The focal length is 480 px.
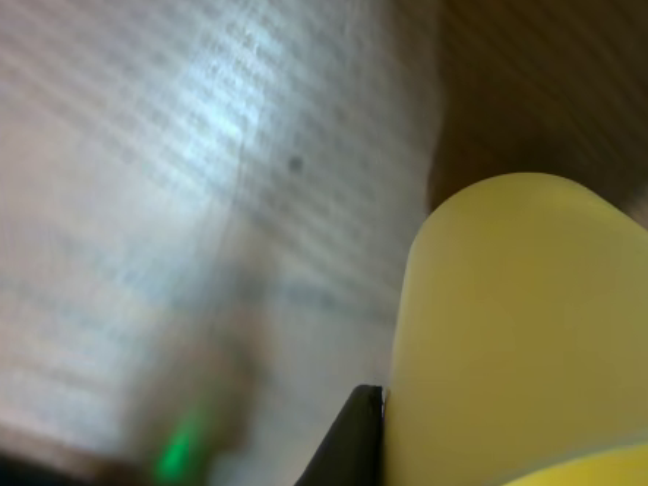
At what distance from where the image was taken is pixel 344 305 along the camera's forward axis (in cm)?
16.5

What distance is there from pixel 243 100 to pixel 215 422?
15.1 centimetres

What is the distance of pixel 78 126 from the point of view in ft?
0.438

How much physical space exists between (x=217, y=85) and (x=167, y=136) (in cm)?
2.1

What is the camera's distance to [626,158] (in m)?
0.120

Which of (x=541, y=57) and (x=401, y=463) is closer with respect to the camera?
(x=401, y=463)

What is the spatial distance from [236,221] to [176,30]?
0.055 metres

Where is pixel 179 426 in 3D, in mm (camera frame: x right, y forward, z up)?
(-64, 222, -83)

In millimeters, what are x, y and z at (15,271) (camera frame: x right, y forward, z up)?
(-102, 170, -9)

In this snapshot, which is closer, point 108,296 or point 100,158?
point 100,158

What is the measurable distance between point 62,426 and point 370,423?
0.679 ft

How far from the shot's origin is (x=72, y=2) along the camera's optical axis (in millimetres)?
114

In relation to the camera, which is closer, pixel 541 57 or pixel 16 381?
pixel 541 57

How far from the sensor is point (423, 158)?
128 millimetres

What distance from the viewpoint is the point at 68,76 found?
4.92 inches

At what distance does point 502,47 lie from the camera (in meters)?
0.107

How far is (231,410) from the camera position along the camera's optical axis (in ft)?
0.690

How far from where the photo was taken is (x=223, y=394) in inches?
8.02

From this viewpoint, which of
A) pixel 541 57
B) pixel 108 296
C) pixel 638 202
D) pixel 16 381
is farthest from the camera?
pixel 16 381

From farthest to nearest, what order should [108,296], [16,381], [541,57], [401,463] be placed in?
1. [16,381]
2. [108,296]
3. [541,57]
4. [401,463]

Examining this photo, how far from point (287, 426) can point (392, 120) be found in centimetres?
15.1

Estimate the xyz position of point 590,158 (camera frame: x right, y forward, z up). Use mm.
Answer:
(73, 122, 23)
